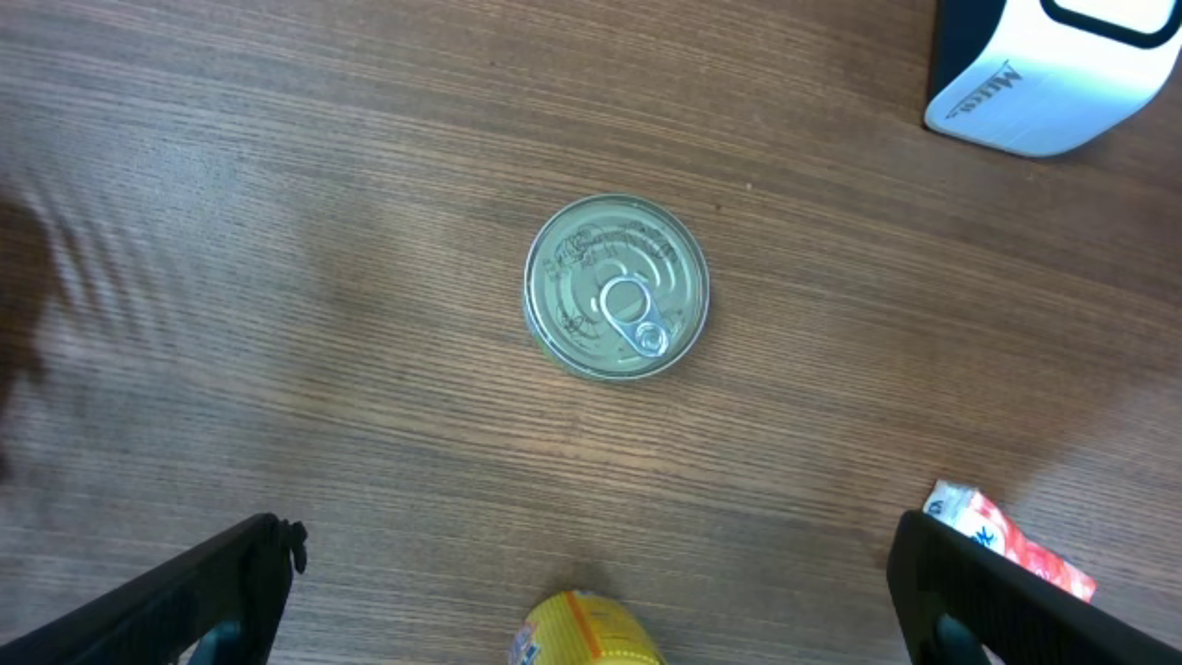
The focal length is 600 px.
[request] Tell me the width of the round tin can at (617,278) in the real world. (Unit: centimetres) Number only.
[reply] 7.4
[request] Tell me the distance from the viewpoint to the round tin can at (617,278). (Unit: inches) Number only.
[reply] 9.5
